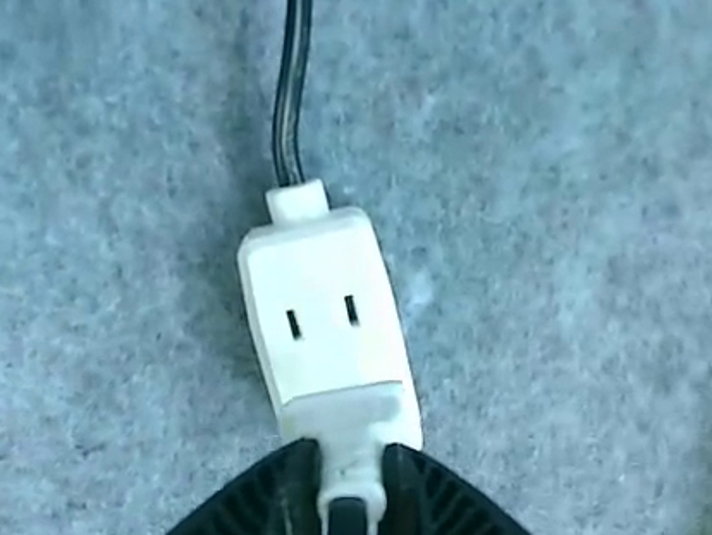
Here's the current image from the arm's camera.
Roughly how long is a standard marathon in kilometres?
About 42 kilometres
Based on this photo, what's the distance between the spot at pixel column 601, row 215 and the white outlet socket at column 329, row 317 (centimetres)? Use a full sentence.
The distance separating the spot at pixel column 601, row 215 and the white outlet socket at column 329, row 317 is roughly 6.7 cm.
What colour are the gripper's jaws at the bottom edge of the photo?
The gripper's jaws are black.
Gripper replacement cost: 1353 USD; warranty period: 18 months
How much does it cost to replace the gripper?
1353 USD
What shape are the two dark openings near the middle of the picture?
They are narrow, upright rectangular slits.
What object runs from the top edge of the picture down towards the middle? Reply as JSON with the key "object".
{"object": "electrical cord"}
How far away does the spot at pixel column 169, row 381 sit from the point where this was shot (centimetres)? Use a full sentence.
From where the picture was taken, the spot at pixel column 169, row 381 is about 17.6 cm away.
